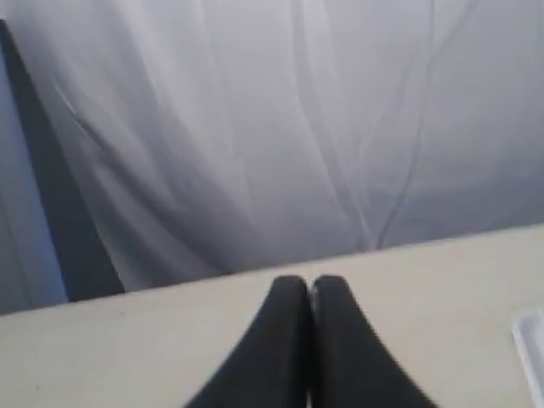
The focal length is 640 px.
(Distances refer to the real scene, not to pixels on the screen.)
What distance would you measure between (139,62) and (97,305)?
0.944ft

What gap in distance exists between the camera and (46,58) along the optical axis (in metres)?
0.824

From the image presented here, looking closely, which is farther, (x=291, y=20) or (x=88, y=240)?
(x=88, y=240)

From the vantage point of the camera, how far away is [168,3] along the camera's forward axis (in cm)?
75.4

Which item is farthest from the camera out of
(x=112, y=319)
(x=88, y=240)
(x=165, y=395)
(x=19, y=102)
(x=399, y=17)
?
(x=88, y=240)

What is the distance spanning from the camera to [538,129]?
2.596 ft

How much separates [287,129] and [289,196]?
0.299 feet

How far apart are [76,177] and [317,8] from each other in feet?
1.375

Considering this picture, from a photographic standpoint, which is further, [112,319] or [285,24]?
[285,24]

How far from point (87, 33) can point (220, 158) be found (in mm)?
223

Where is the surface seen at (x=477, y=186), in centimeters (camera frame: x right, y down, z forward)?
(26.7, -2.2, 82.7)

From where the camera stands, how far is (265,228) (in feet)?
2.827

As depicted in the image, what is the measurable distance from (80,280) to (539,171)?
694mm

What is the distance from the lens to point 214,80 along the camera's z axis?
30.93 inches

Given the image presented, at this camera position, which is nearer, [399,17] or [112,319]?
[112,319]

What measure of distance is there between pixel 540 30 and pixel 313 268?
0.388 meters

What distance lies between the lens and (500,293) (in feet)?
1.982

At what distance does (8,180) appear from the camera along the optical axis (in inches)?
36.93

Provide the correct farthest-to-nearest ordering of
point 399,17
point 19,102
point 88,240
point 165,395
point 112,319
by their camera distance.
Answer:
point 88,240, point 19,102, point 399,17, point 112,319, point 165,395

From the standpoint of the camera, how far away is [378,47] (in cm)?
75.8

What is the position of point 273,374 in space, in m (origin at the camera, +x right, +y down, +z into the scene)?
(0.000, 0.021, 0.084)

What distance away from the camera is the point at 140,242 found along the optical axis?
932 mm

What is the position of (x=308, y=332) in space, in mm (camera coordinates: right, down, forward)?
(5, 19, 96)
